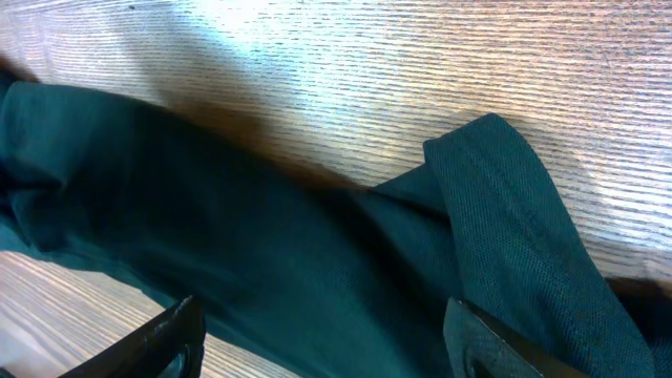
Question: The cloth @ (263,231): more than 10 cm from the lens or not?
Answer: Yes.

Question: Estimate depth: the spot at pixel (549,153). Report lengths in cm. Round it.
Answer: 13 cm.

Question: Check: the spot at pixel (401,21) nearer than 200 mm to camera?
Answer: Yes.

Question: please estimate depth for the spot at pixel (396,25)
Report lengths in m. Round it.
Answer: 0.14 m.

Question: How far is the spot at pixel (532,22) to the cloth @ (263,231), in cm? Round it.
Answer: 14 cm.

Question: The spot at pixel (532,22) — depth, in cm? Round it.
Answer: 12 cm.

